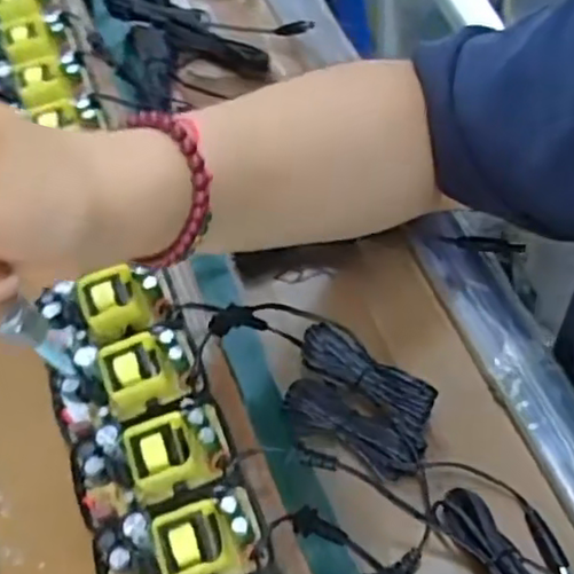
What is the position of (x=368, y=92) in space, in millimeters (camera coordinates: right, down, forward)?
(39, -92, 361)

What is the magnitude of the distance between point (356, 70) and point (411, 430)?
0.586ft

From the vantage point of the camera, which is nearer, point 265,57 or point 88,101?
point 88,101

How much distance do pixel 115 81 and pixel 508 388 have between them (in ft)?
0.993

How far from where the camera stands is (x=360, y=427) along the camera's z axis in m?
0.376

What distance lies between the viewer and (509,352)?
39.0 cm

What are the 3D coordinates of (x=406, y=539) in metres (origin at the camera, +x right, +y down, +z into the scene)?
(0.060, 0.127, 0.378)

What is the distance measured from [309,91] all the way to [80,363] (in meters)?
0.162

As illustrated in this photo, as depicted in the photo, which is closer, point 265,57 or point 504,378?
point 504,378

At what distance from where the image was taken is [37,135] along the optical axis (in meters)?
0.226

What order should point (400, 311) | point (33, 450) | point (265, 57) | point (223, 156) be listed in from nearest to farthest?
point (223, 156) → point (33, 450) → point (400, 311) → point (265, 57)

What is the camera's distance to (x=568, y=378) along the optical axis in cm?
38.3

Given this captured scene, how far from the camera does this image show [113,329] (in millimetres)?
368

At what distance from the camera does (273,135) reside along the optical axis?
31.6 centimetres

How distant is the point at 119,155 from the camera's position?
0.259 meters

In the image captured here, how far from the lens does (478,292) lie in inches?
16.34

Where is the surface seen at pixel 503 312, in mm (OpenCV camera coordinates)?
(118, 14, 409)

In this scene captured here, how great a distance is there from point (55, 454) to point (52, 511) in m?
0.026

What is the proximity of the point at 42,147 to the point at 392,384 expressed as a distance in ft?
0.689

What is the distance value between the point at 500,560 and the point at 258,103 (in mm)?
223

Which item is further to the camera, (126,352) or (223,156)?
(126,352)

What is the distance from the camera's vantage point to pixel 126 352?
35.1cm

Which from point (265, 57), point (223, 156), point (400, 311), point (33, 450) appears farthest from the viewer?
point (265, 57)
